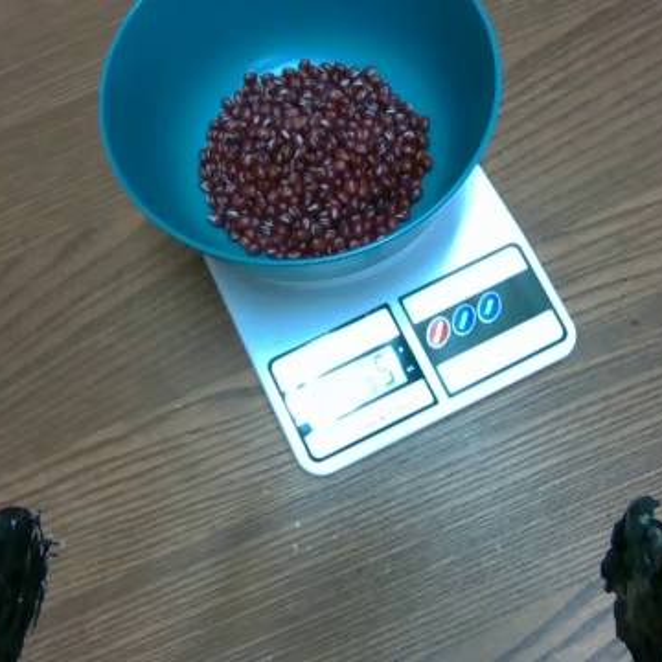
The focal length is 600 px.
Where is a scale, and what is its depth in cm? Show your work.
Position in the image: (383, 346)
Edge pixels: (256, 372), (528, 247)
Span in the image = √((528 − 256)² + (372 − 247)²) = 299 px
Physical span ≈ 15.1 cm
Distance from the camera = focal length × physical span ÷ span in the image = 600 × 15.1 ÷ 299 = 30.3 cm
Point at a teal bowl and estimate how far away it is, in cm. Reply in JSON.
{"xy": [192, 43], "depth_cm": 28.9}
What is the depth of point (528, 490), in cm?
29.1
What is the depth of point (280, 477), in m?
0.303
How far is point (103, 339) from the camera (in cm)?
33.1
